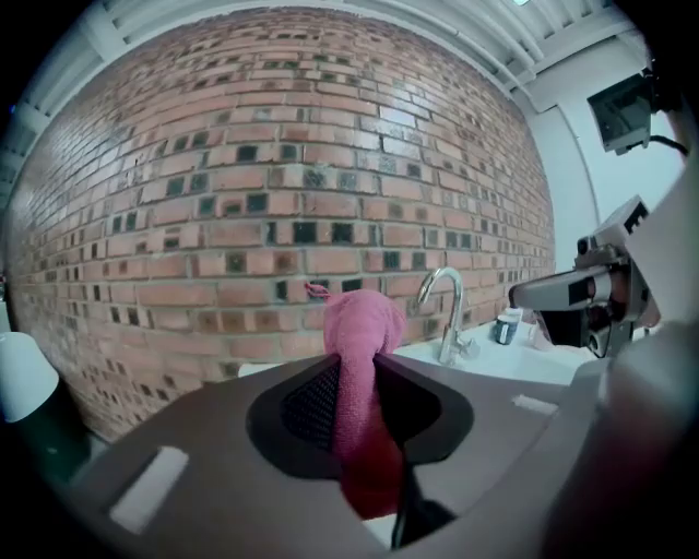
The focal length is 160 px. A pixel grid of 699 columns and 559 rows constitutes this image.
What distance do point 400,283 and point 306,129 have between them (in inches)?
16.84

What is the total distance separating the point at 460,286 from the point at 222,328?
54.2 centimetres

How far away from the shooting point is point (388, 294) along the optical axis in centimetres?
38.5

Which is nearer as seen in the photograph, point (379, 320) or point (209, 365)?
point (379, 320)

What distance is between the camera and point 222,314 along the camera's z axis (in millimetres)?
291

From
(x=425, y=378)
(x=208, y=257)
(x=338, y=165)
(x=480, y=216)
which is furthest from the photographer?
(x=480, y=216)

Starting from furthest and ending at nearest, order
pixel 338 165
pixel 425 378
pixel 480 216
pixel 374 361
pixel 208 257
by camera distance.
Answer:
pixel 480 216 → pixel 338 165 → pixel 208 257 → pixel 374 361 → pixel 425 378

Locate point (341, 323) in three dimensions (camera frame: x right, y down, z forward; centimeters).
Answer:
(-0.7, 3.1, 10.8)

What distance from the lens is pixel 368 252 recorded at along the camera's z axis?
36.2cm

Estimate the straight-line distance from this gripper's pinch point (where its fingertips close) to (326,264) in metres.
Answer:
0.250

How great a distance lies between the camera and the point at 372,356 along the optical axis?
0.313 feet

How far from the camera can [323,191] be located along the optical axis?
32.3 cm

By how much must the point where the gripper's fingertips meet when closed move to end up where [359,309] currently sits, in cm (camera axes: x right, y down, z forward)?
(-0.2, -3.1, 0.1)

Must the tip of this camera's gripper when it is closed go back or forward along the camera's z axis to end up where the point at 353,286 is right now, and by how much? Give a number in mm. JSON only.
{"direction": "forward", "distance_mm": 250}

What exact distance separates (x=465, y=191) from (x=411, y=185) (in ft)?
0.730

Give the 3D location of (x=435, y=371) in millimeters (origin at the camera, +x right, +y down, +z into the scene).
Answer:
(39, 45, 67)

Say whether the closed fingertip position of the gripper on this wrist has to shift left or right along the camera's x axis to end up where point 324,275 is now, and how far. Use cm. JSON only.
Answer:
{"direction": "left", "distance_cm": 6.4}

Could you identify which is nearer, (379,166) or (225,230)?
(225,230)

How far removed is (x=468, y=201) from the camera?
0.434m

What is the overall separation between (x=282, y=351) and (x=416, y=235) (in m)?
0.420

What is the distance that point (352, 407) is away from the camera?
83mm

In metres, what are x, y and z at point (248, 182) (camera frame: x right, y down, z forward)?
(-0.212, -0.194, 0.279)

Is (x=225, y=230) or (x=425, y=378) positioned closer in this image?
(x=425, y=378)

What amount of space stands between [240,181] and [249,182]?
20mm

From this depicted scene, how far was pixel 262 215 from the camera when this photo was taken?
29.5cm

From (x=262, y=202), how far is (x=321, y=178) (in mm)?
132

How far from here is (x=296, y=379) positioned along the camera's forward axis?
0.064m
